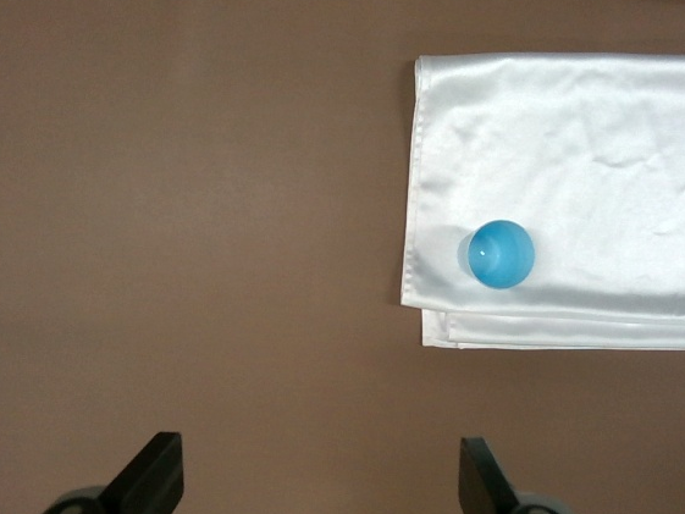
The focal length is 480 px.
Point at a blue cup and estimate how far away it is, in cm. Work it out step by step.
Position in the image: (500, 253)
Edge pixels: (475, 277), (524, 228)
Span in pixels = √((524 − 475)² + (277 − 228)²) = 69 px
Physical span ≈ 7.8 cm
Distance = focal length × physical span / span in pixels = 480 × 7.8 / 69 = 54.3 cm
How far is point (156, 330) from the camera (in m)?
0.617
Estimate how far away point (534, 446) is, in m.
0.611
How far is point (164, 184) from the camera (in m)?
0.604
